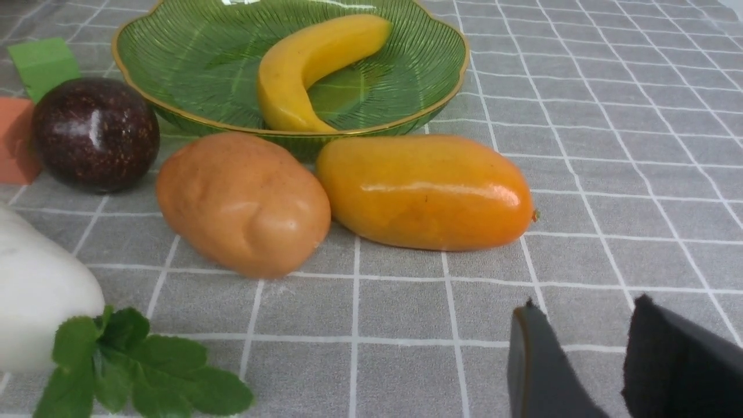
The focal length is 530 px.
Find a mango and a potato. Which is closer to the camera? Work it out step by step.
Mango: pixel (424, 192), depth ≈ 26.5 cm
Potato: pixel (244, 203), depth ≈ 23.6 cm
Compare the depths: 23.6 < 26.5
Answer: potato
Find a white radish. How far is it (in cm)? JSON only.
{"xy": [40, 290], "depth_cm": 19.7}
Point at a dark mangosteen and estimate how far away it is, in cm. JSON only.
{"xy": [96, 133], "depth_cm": 27.9}
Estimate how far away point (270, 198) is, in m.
0.238
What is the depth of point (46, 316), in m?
0.195
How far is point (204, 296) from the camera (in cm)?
26.3
